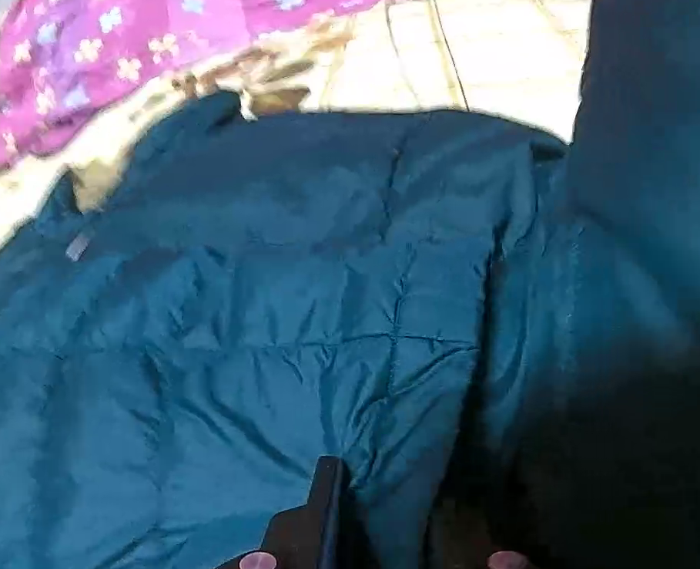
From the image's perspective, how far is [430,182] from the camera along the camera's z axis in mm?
204

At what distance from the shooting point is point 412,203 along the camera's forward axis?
0.198 metres

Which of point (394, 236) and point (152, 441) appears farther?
point (394, 236)

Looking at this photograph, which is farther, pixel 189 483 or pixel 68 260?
pixel 68 260

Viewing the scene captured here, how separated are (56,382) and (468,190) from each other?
0.699 feet

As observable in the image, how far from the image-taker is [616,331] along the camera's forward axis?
0.083m

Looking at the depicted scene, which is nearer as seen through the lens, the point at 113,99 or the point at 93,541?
the point at 93,541

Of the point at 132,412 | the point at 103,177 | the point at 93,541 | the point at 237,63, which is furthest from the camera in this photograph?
the point at 237,63

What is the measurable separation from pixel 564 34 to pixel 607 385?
369mm

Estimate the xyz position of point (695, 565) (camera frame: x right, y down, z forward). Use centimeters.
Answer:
(5.6, 4.3, 5.1)

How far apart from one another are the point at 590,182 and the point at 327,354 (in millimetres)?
105

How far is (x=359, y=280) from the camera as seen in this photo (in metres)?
0.183

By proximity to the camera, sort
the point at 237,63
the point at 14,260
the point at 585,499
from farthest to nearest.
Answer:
the point at 237,63 → the point at 14,260 → the point at 585,499

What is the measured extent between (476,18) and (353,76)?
150 mm

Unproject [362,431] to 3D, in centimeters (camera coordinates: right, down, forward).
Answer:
(0.4, 4.6, 14.3)

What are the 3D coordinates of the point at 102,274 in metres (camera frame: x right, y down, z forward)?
(-0.137, -0.009, 0.240)

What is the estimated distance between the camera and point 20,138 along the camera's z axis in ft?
1.954

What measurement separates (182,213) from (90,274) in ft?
0.213

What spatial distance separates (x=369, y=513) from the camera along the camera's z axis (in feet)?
0.384

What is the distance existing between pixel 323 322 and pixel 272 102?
0.267 m

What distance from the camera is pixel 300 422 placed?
15.5 cm

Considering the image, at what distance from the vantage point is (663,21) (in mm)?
78

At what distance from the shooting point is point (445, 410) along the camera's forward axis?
133 millimetres
